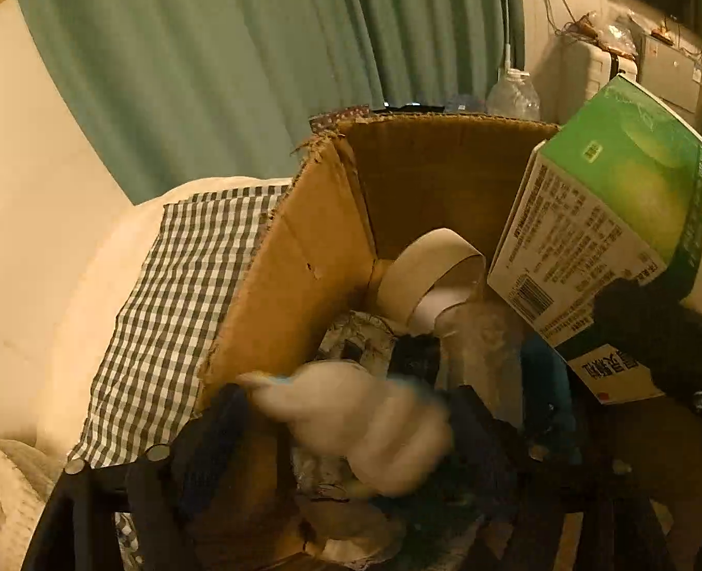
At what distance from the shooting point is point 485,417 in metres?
0.083

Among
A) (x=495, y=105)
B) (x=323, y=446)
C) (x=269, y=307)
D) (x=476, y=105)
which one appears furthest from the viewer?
(x=476, y=105)

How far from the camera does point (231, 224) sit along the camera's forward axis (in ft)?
1.193

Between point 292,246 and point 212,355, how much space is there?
0.231ft

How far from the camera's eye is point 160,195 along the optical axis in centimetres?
65.2

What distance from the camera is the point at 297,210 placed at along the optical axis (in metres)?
0.160

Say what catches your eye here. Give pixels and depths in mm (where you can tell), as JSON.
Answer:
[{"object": "curled paper strip", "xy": [433, 271], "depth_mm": 183}, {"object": "blurred white crumpled wad", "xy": [360, 416]}, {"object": "checked cloth", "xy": [179, 302], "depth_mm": 325}, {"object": "open cardboard box", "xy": [303, 261], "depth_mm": 169}]

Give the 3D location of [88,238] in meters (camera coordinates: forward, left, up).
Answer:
(0.385, 0.425, 0.084)

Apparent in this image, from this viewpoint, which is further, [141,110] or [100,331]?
[141,110]

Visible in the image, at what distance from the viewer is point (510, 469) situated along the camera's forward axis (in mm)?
63

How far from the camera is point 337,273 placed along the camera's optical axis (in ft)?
0.695

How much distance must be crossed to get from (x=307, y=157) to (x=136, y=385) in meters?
0.293

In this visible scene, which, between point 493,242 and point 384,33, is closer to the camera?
point 493,242

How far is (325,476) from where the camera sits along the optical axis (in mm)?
117

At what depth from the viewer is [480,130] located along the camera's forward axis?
0.164m

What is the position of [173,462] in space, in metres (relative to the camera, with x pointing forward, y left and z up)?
(0.064, 0.046, -0.045)

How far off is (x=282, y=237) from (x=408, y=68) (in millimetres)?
1904
